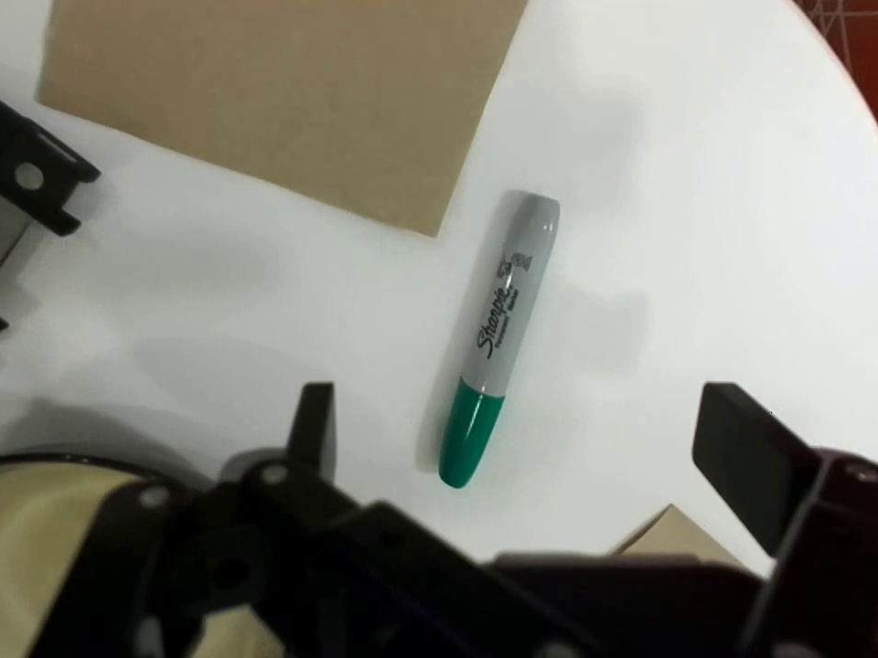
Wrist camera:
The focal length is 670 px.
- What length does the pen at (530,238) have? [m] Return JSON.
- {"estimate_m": 0.131}
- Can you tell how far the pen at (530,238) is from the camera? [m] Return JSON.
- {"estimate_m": 0.272}
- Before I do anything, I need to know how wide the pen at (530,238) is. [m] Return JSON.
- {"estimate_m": 0.019}
